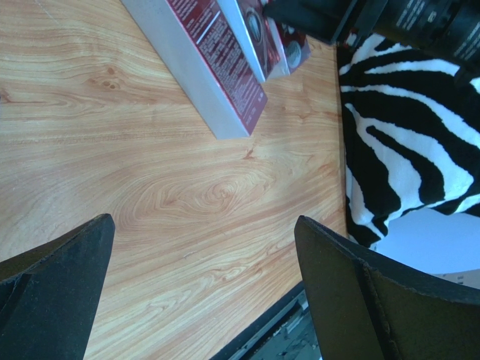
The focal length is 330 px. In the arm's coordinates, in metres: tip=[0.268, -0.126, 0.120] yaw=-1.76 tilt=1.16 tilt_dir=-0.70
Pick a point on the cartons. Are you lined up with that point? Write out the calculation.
Cartons: at (219, 60)
Going straight down, the gripper lands at: (81, 215)
Gap right in the image ≈ 0.096 m
Gap up in the image ≈ 0.130 m
Image right, in the arm's axes = (cos(yaw), sin(yaw)) = (cos(-1.76), sin(-1.76)) = (-0.188, -0.982)
Image up, in the arm's axes = (-sin(yaw), cos(yaw)) = (0.982, -0.188)
Move = gap right * image right + gap up * image up = 0.096 * (-0.188, -0.982) + 0.130 * (0.982, -0.188) = (0.110, -0.119) m
Target = tip + move = (0.268, -0.126) + (0.110, -0.119) = (0.378, -0.245) m
Length of the move = sqrt(0.110^2 + (-0.119)^2) = 0.162 m
Lined up (within 0.02 m)? 0.162 >= 0.02, so no
